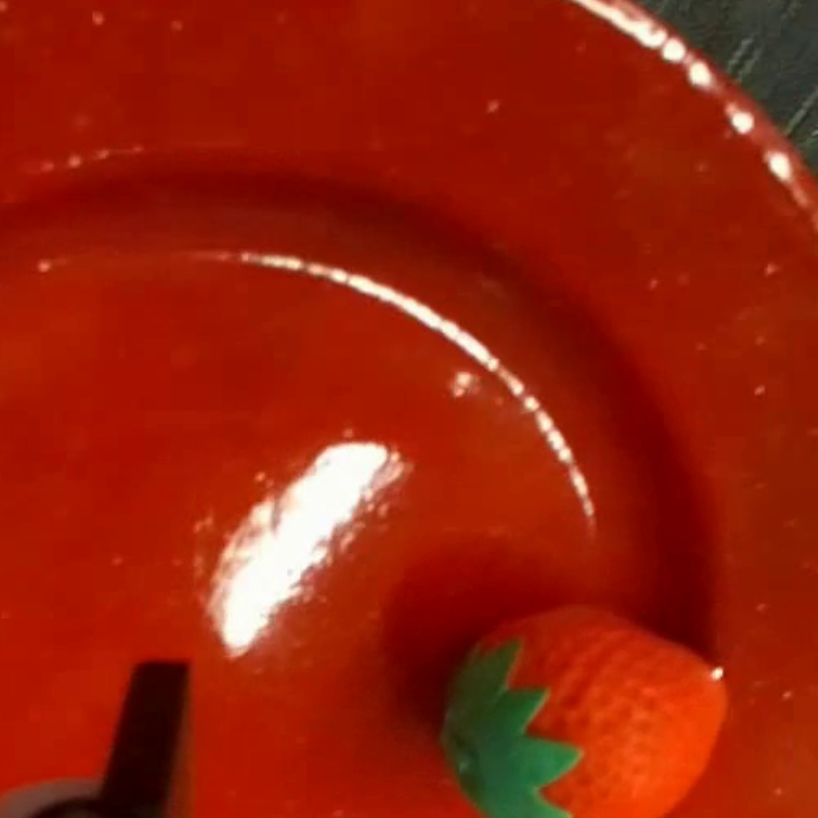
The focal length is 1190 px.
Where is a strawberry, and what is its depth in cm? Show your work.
Position in the image: (585, 714)
Edges: (457, 677), (689, 790)
Size in pixels = sqrt((689 - 457)^2 + (790 - 677)^2) = 258 px
Real size ≈ 4.3 cm
Depth = focal length * real size / size in pixels = 1190 * 4.3 / 258 = 19.8 cm
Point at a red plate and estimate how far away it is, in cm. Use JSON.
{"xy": [8, 346], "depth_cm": 18.4}
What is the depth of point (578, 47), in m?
0.17
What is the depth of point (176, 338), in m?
0.19
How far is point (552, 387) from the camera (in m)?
0.20
